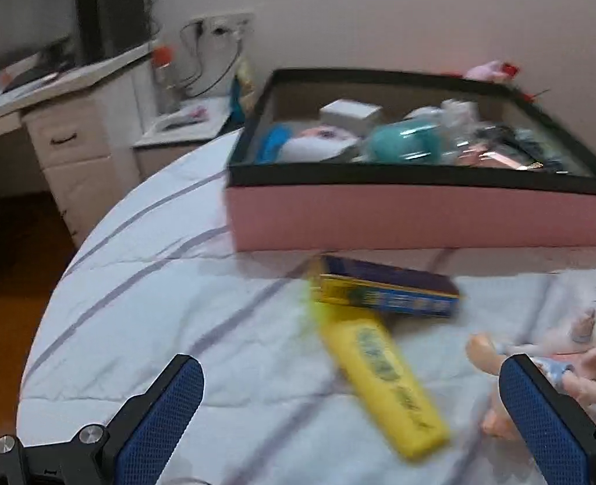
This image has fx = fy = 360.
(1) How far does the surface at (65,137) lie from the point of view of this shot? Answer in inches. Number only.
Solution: 34.2
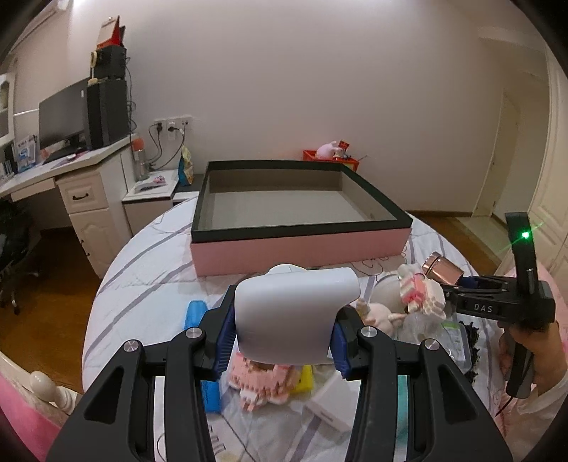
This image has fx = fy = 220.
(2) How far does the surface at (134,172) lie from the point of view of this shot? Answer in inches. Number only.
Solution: 41.5
